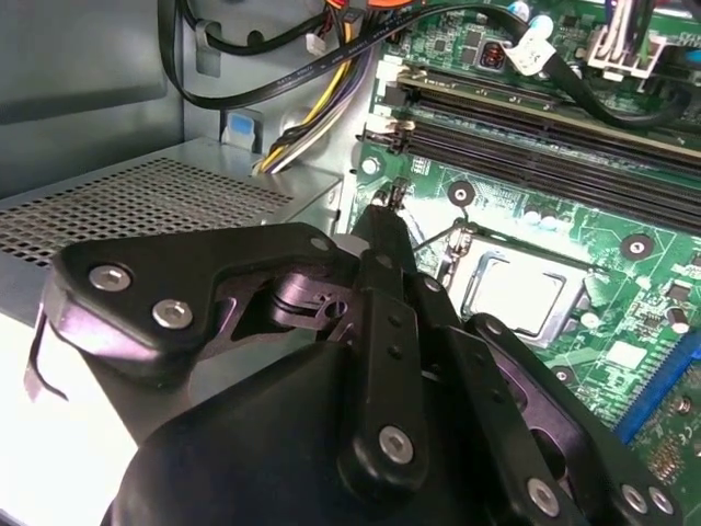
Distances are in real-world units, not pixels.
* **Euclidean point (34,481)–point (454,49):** 215 mm
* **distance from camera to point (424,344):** 107 mm
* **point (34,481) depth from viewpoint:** 142 mm
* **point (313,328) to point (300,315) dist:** 6 mm
